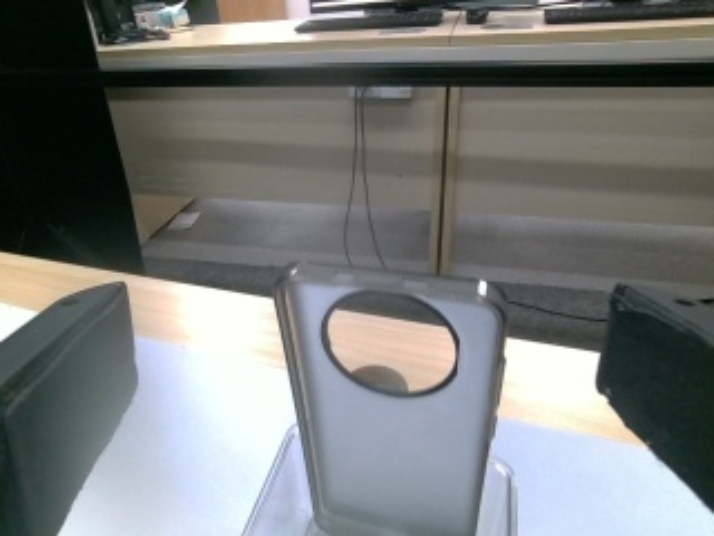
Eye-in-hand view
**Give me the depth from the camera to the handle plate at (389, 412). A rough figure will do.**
199 mm.

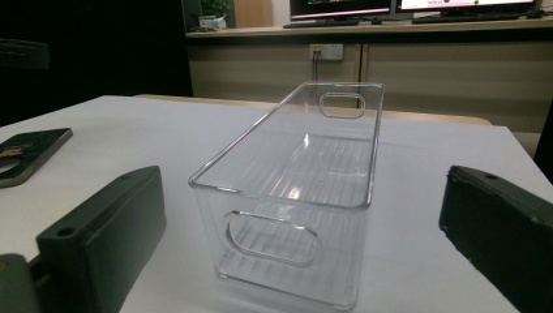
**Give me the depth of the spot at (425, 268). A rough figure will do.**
189 mm.

